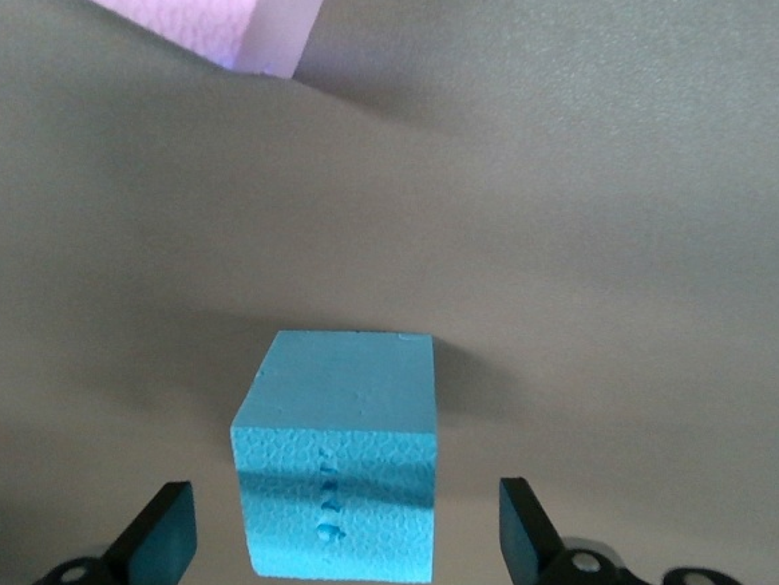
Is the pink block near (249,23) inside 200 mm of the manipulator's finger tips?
yes

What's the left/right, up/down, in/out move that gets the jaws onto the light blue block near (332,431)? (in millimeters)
left: 3, then up: 26, then back: 18

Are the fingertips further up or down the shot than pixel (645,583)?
up

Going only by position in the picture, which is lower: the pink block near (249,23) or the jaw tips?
the jaw tips

